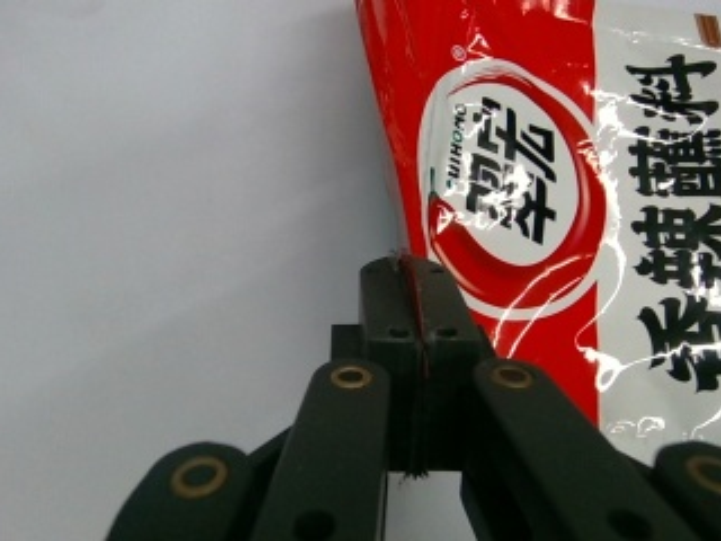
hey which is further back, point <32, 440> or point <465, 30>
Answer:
Point <465, 30>.
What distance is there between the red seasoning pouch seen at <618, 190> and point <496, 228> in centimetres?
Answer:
4.2 centimetres.
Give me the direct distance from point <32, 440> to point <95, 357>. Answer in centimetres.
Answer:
2.3 centimetres.
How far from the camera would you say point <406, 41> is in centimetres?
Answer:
15.2 centimetres.
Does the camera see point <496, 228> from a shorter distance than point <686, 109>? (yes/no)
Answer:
Yes.
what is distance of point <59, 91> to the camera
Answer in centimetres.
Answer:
15.2 centimetres.
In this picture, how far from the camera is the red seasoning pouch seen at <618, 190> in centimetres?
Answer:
14.6 centimetres.
